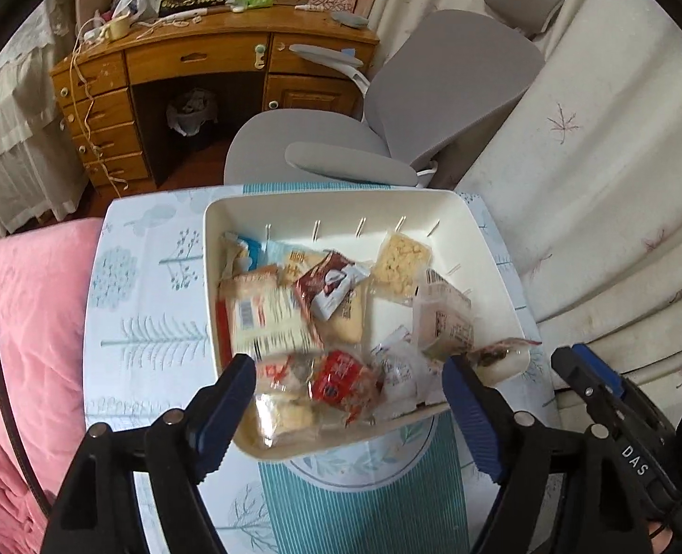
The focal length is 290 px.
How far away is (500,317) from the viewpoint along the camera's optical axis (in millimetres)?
312

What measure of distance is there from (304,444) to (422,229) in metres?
0.329

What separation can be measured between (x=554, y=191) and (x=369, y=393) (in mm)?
439

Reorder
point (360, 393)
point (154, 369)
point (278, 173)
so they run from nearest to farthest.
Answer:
1. point (360, 393)
2. point (154, 369)
3. point (278, 173)

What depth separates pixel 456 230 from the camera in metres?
0.373

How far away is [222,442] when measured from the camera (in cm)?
7.6

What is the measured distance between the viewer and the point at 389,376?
25.3 cm

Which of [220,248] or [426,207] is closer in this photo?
[220,248]

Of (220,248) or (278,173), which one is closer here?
(220,248)

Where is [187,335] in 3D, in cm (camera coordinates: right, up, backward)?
(-16.9, -6.4, -28.4)

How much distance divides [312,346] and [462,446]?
0.797ft

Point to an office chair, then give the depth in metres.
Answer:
(395, 119), 0.649 metres

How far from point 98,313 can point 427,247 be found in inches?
17.12

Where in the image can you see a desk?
(197, 77)

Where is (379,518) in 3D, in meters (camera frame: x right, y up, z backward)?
(0.041, -0.267, -0.237)

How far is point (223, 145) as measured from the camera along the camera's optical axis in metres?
1.280

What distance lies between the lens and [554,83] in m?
0.274

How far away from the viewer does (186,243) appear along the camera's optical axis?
13.02 inches

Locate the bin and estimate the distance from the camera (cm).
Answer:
(494, 265), 31.6 cm

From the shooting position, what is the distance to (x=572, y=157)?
1.035 feet

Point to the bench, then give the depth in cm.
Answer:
(149, 303), 28.7 cm
